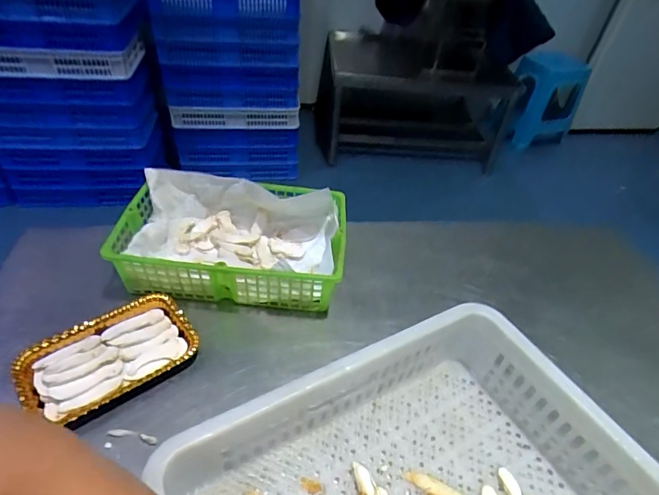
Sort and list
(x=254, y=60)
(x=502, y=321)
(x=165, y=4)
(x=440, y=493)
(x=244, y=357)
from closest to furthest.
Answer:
(x=440, y=493) < (x=502, y=321) < (x=244, y=357) < (x=165, y=4) < (x=254, y=60)

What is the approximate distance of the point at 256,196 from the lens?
2.232ft

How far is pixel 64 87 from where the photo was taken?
1.516m

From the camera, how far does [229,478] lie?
43.5cm

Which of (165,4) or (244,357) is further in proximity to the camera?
(165,4)

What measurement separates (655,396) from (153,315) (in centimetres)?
69.2

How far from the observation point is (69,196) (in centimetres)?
174.8

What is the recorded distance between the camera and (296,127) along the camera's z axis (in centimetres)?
184.5

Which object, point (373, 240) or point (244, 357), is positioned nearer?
point (244, 357)

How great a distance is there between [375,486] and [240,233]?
0.421 meters

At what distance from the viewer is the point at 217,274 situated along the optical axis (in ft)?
1.875

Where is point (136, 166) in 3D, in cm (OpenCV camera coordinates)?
(-77.7, -32.5, 171.0)

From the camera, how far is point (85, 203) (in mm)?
1786

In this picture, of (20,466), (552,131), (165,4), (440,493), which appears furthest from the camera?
(552,131)

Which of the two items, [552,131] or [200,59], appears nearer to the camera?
[200,59]

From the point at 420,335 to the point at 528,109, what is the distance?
2.328m

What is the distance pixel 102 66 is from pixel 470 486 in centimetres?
160.9

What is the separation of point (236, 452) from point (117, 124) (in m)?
1.514

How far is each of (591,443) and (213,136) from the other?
1753 millimetres

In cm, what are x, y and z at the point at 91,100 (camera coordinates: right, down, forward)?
(-86.0, -53.2, 153.9)

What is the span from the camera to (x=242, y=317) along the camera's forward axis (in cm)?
60.0

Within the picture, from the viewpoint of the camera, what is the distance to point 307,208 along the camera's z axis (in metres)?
0.684

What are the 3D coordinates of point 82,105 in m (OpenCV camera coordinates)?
(-0.904, -0.520, 1.558)
